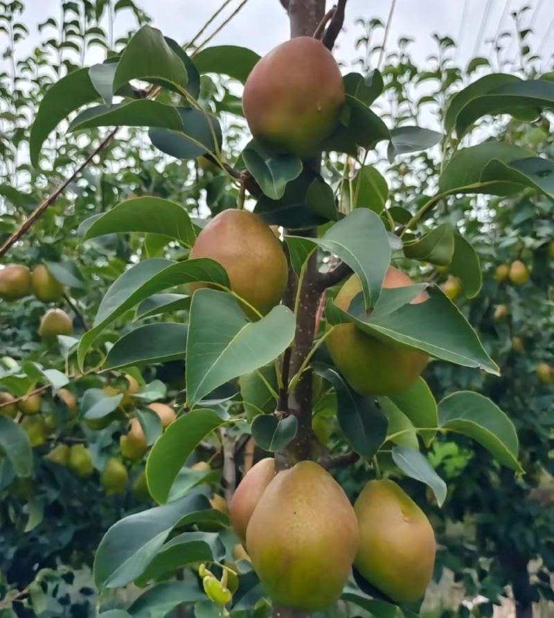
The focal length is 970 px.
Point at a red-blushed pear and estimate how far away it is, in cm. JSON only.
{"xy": [303, 538], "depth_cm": 66.7}
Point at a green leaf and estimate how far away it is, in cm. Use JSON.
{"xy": [425, 330], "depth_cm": 63.9}
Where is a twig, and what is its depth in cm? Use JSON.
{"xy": [338, 460], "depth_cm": 78.9}
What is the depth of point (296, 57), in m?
0.706
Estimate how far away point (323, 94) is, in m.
0.710
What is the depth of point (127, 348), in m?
0.727
